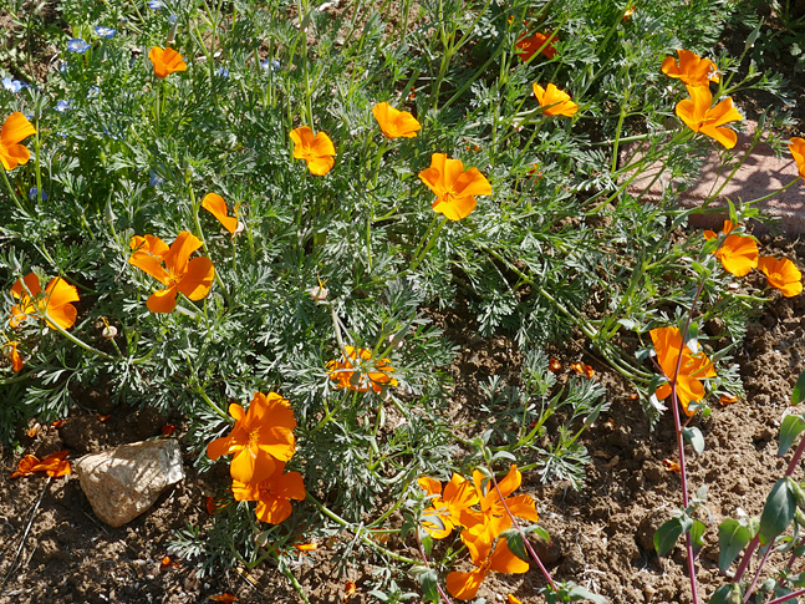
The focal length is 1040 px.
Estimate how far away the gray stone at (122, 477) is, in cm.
202.7
